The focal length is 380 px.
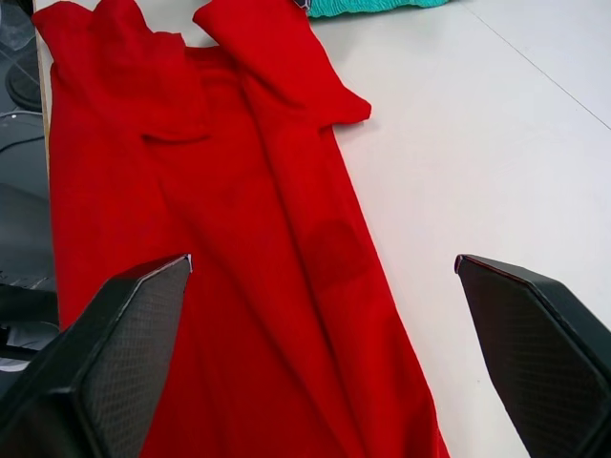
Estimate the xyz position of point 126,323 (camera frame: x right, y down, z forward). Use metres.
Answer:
(-0.032, 0.017, 0.065)

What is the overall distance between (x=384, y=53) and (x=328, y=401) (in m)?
0.288

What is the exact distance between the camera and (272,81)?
0.851 ft

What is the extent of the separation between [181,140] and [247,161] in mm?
45

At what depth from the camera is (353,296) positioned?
183 millimetres

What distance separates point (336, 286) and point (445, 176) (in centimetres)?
12.2

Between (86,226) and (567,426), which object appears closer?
(567,426)

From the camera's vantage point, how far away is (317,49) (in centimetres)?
28.8

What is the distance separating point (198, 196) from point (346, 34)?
22.4cm

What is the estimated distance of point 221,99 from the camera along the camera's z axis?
0.872ft

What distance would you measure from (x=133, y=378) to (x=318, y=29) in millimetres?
351

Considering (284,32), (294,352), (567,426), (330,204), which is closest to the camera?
(567,426)

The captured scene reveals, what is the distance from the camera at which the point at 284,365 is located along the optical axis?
173 mm

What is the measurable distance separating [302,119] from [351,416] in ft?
0.593

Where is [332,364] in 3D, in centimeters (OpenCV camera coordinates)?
(1.3, 6.4, 17.2)

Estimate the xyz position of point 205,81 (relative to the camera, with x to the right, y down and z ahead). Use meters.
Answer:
(-0.072, -0.106, 0.270)

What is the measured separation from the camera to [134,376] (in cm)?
6.7

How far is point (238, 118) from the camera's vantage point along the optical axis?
0.256 m

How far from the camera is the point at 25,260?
39.8 cm

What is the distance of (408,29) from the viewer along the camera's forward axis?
0.350m

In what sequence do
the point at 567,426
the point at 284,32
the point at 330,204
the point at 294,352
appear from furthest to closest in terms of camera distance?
the point at 284,32 > the point at 330,204 > the point at 294,352 > the point at 567,426

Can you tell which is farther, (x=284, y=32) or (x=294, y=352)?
(x=284, y=32)

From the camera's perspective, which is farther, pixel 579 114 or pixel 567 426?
pixel 579 114
